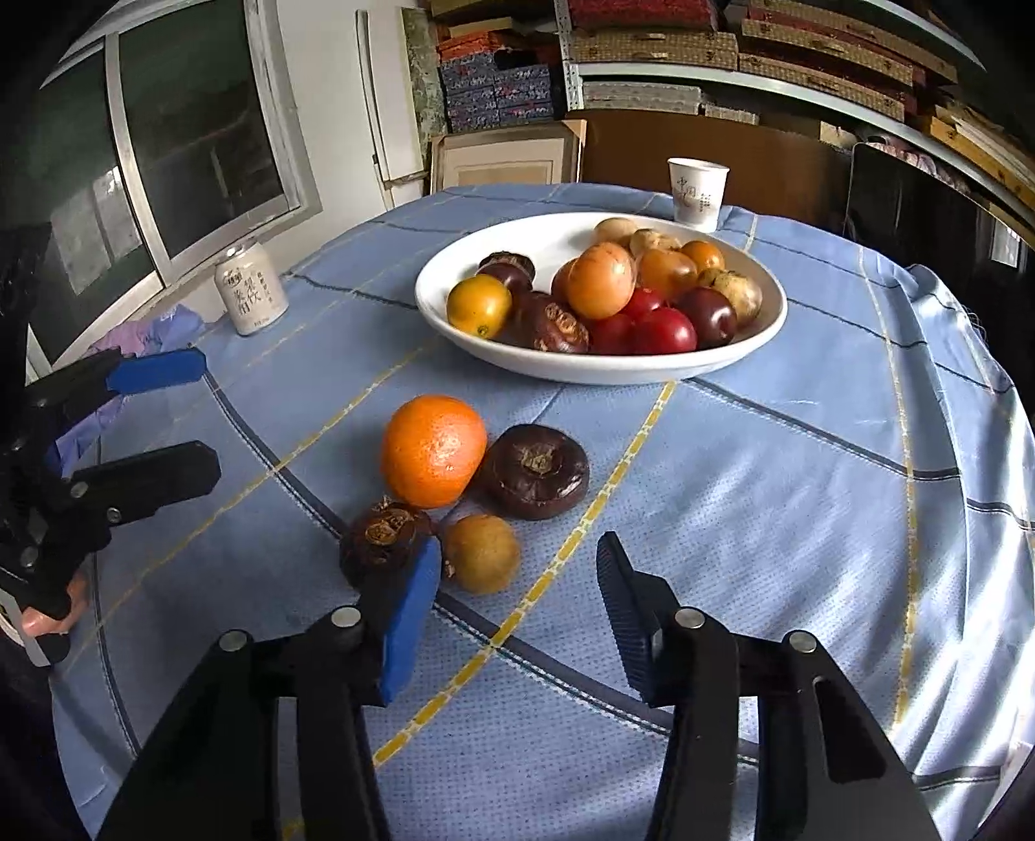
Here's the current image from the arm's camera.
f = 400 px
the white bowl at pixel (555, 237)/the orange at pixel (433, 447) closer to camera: orange
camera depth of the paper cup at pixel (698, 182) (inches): 14
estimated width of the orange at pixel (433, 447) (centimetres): 4
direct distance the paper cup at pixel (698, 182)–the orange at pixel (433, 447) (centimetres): 42
